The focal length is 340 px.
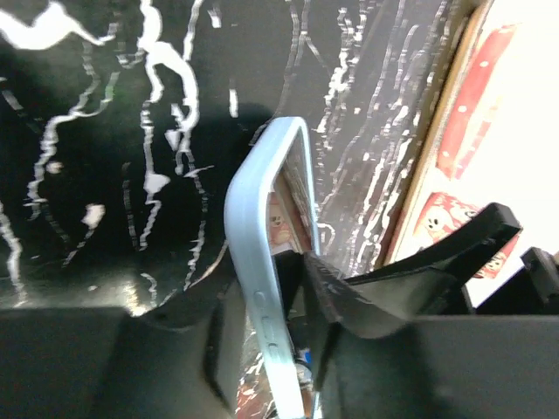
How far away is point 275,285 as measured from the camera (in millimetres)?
103

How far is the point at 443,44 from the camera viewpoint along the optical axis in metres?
0.272

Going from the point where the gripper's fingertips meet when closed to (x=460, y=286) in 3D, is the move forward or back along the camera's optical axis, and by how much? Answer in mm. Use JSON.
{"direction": "forward", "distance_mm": 40}

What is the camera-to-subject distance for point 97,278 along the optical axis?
0.107 metres

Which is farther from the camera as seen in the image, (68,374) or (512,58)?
(512,58)

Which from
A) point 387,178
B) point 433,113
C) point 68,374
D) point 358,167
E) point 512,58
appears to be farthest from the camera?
point 512,58

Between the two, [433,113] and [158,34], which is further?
[433,113]

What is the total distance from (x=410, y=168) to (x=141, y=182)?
30.2cm

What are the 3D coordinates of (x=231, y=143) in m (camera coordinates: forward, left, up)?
(0.129, 0.019, 0.026)

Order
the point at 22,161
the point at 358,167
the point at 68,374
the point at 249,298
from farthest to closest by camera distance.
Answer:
the point at 358,167, the point at 249,298, the point at 22,161, the point at 68,374

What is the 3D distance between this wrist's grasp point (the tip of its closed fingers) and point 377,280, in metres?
0.073

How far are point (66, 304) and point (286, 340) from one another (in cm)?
7.1

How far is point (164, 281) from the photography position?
0.435 feet

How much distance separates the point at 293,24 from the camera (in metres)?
0.129

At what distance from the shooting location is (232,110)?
0.123 metres

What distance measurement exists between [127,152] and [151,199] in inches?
0.74

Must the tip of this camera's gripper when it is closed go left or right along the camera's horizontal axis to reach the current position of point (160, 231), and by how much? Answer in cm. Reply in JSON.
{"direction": "left", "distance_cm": 4.1}

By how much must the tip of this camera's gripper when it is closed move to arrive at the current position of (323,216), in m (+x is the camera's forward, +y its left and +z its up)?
(0.078, -0.030, 0.017)

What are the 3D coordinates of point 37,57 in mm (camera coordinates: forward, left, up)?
(72, 52, 33)

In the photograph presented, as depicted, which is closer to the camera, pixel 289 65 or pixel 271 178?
pixel 271 178

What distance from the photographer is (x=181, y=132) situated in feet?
0.358

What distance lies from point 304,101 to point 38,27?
105 mm

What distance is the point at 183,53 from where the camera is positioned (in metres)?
0.098

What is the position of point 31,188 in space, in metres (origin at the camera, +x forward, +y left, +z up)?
(0.082, 0.061, 0.006)

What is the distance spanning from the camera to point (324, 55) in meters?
0.152
